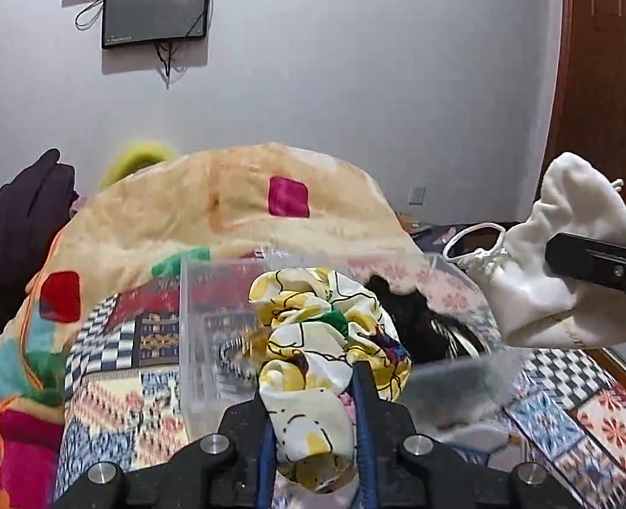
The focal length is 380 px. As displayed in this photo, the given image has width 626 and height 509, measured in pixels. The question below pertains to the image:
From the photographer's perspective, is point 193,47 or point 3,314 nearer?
point 3,314

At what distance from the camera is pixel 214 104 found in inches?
53.71

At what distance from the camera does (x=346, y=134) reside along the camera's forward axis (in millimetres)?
1598

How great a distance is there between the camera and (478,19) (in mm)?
1487

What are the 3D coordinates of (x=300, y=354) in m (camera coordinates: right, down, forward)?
(-0.004, 0.030, 0.109)

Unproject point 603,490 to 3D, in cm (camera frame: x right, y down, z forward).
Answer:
(22.9, 18.1, 18.2)

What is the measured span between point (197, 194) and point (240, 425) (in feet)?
2.109

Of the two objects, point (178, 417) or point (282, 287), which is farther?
point (178, 417)

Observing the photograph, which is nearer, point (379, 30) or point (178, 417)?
point (178, 417)

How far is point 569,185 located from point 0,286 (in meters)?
0.830

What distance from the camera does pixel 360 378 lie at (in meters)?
0.103

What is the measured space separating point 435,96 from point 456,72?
180 millimetres

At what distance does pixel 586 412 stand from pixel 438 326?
0.690ft

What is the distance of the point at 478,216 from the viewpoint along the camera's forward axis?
2.071 metres

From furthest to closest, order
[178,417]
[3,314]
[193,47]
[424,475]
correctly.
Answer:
[193,47] > [3,314] > [178,417] > [424,475]

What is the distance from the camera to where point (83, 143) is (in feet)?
4.072

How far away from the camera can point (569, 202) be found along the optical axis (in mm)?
142

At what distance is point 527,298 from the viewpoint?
0.454ft

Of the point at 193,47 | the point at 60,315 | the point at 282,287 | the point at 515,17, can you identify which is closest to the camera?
the point at 282,287

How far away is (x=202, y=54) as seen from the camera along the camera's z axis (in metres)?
1.251

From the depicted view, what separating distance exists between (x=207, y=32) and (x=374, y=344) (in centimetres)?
141.1

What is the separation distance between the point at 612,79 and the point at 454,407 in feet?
6.854

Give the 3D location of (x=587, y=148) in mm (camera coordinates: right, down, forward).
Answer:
(1490, -612, 1592)
